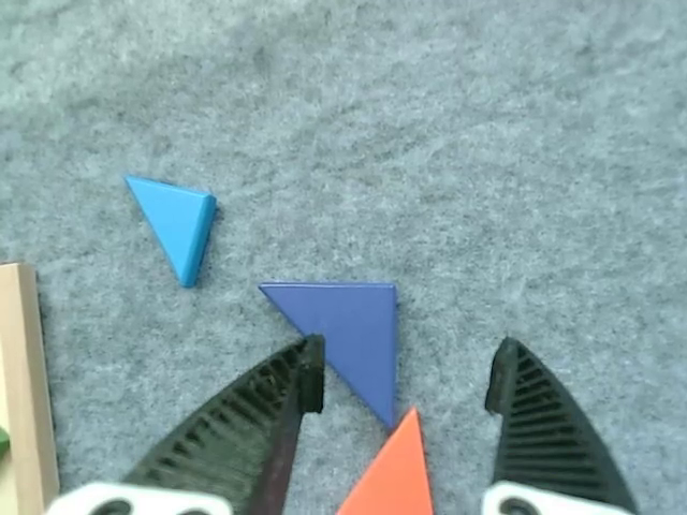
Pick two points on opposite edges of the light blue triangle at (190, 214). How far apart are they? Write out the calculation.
Real size ≈ 2.4 cm
Endpoints: (155, 233), (216, 201)
Apparent size = √((216 - 155)² + (233 - 201)²) = 69 px
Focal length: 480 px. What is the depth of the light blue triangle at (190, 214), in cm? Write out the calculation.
Depth = focal length · real size / apparent size = 480 · 2.4 / 69 = 16.7 cm
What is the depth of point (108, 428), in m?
0.174
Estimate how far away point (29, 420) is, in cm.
17.0
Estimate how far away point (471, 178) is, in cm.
17.2
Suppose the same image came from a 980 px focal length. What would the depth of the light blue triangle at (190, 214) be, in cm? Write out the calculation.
Depth = focal length · real size / apparent size = 980 · 2.4 / 69 = 34.1 cm
